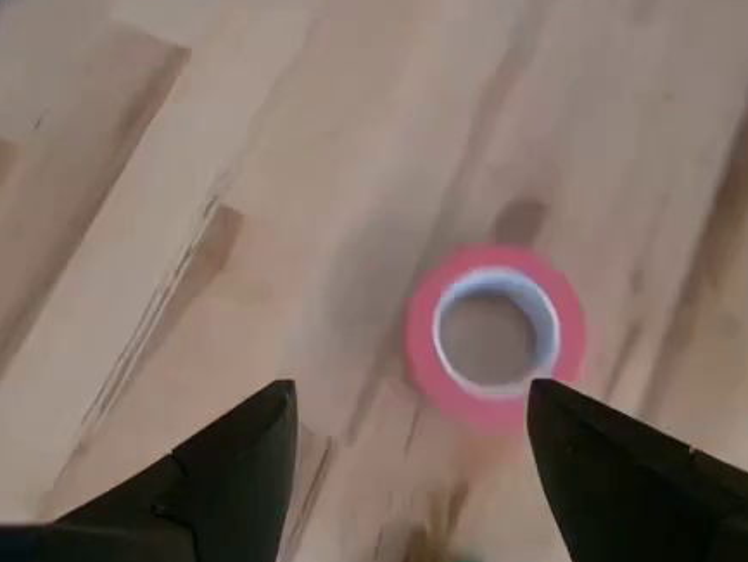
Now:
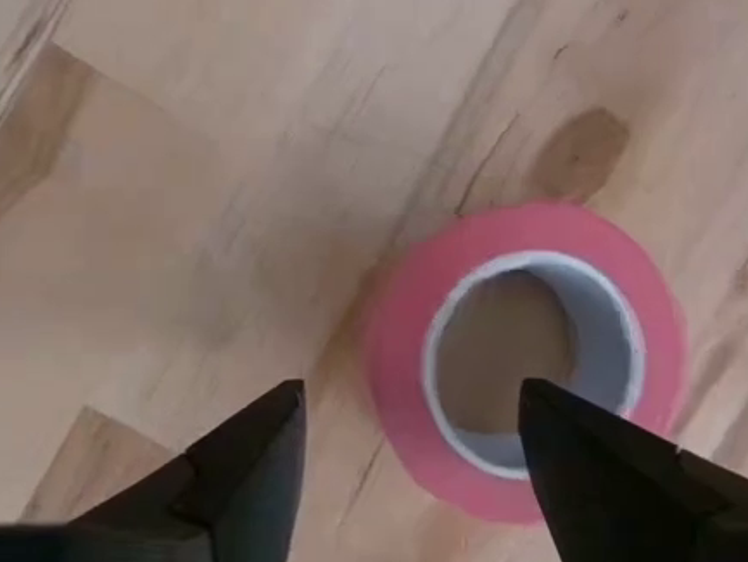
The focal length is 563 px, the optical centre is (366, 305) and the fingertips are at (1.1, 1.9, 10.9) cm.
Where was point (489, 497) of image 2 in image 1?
[496, 417]
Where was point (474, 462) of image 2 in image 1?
[481, 397]
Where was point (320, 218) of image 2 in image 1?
[371, 273]
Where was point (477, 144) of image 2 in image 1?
[457, 221]
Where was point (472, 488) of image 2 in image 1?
[483, 416]
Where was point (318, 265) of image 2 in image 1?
[372, 302]
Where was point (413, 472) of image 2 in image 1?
[444, 417]
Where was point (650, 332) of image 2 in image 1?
[562, 312]
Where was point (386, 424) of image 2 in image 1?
[420, 382]
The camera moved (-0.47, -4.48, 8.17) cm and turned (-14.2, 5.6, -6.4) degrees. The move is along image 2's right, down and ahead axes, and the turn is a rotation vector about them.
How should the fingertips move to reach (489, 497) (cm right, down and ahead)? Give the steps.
In image 1: (496, 417)
Lens distortion: small
With the camera's turn undone = (496, 417) rotated by (14.2, -5.6, 6.4) degrees = (432, 286)
Parallax in y = 286 − 497 = -211 px
Pixels from centre = 286 − 305 = -19 px
Depth = (focal length × move down − pixels from centre × move ahead) / parallax = (563 × (-4.48) − (-19) × 8.17) / (-211) = (-2522.24 − (-155.23)) / (-211) = -2367.01 / (-211) = 11.2 cm
Right of the camera = (x − centre x) × depth / focal length = (489 − 366) × 11.2 / 563 = 2.4 cm
Down from the camera = (y − centre y) × depth / focal length = (497 − 305) × 11.2 / 563 = 3.8 cm
From the fingertips = (right, down, depth) − fingertips = (2.4, 3.8, 11.2) − (1.1, 1.9, 10.9) = (1.3, 1.9, 0.3) cm
If I closed now, would that point be between the fingertips? no
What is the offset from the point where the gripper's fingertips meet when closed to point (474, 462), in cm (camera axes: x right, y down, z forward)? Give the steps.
In image 1: (481, 397)
Lens distortion: small
With the camera's turn undone = (481, 397) rotated by (14.2, -5.6, 6.4) degrees = (421, 265)
Parallax in y = 265 − 462 = -197 px
Pixels from centre = 265 − 305 = -40 px
Depth = (focal length × move down − pixels from centre × move ahead) / parallax = (563 × (-4.48) − (-40) × 8.17) / (-197) = (-2522.24 − (-326.8)) / (-197) = -2195.44 / (-197) = 11.1 cm
Right of the camera = (x − centre x) × depth / focal length = (474 − 366) × 11.1 / 563 = 2.1 cm
Down from the camera = (y − centre y) × depth / focal length = (462 − 305) × 11.1 / 563 = 3.1 cm
From the fingertips = (right, down, depth) − fingertips = (2.1, 3.1, 11.1) − (1.1, 1.9, 10.9) = (1.0, 1.2, 0.2) cm
If I closed now, would that point be between the fingertips? maybe
